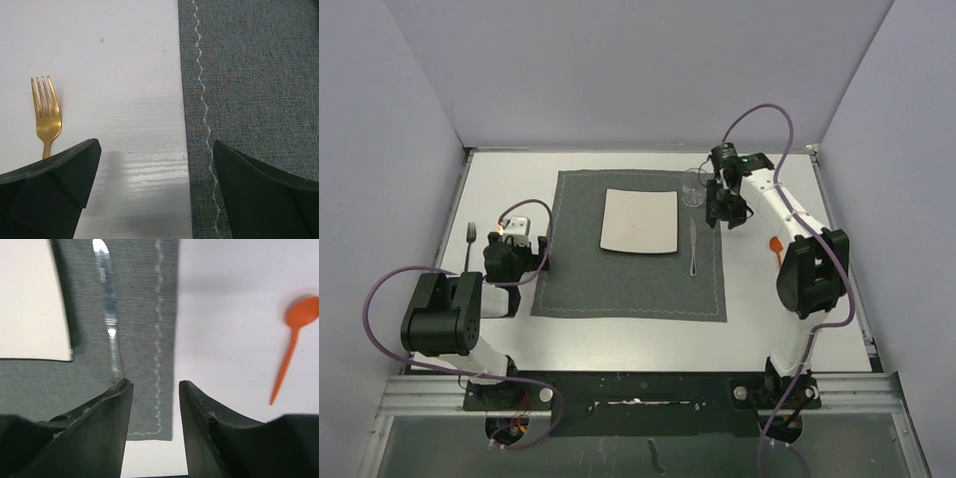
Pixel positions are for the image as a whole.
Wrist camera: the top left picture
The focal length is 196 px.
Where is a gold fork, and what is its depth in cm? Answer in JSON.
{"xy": [46, 117], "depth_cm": 19.7}
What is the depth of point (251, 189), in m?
0.087
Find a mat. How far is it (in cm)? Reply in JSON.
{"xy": [249, 74], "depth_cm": 20.8}
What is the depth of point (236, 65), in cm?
21.3
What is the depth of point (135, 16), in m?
0.244
